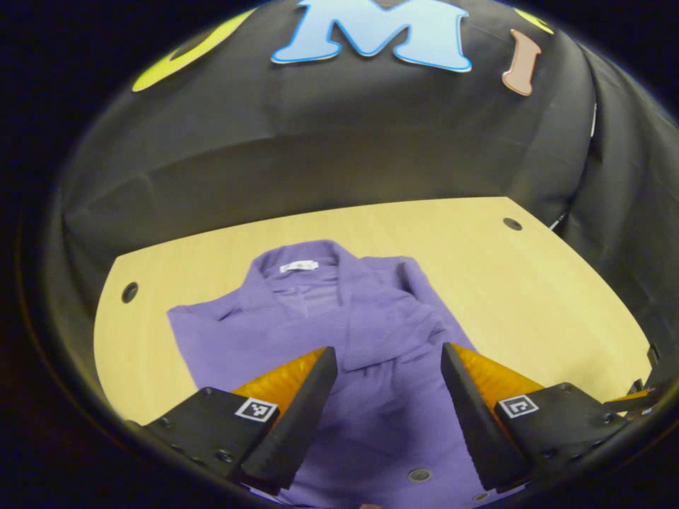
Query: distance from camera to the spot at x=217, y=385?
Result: 185 mm
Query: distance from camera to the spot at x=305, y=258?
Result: 356 mm
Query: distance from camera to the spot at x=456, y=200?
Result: 502 mm
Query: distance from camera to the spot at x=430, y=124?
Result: 352 mm
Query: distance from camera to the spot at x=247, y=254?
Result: 374 mm
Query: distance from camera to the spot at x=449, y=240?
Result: 389 mm
